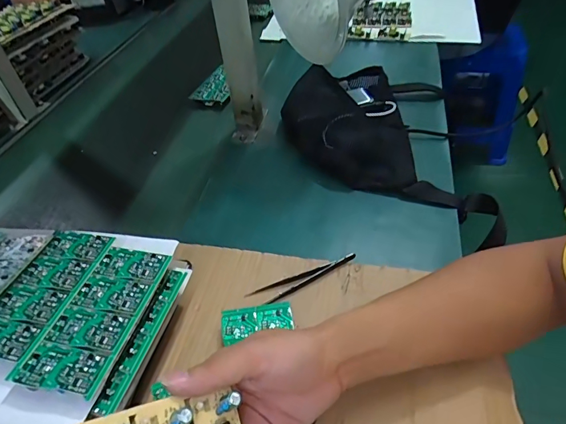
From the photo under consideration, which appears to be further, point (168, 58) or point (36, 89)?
point (36, 89)

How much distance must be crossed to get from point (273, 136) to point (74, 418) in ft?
1.471

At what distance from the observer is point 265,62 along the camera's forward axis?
81.3 centimetres

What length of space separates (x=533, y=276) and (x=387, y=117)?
299mm

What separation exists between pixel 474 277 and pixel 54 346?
363 mm

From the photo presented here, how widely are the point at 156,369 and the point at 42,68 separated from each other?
719mm

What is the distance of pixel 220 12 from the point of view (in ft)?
1.693

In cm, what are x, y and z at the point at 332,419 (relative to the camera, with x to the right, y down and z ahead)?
(4.2, 17.6, 33.6)

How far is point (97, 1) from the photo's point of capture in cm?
103.7

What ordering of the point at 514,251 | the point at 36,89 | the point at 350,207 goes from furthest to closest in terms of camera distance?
the point at 36,89 > the point at 350,207 > the point at 514,251

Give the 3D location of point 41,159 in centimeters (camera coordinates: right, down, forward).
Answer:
(-39.3, -8.6, 64.4)

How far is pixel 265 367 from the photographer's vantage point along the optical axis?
0.859ft

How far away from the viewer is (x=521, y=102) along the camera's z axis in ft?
5.280

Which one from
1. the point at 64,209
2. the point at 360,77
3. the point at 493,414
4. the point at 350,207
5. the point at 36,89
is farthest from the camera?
the point at 36,89

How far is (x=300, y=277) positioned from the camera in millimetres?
428

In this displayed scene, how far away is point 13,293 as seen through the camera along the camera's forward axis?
0.355 meters

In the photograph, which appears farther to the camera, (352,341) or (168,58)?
(168,58)

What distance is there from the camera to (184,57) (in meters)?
0.694

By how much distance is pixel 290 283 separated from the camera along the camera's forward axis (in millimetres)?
427

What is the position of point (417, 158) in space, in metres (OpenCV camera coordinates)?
(0.196, -0.078, 0.577)

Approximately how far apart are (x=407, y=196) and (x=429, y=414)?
0.258 metres

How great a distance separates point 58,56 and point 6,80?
7.47 inches

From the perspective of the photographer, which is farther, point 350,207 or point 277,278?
point 350,207
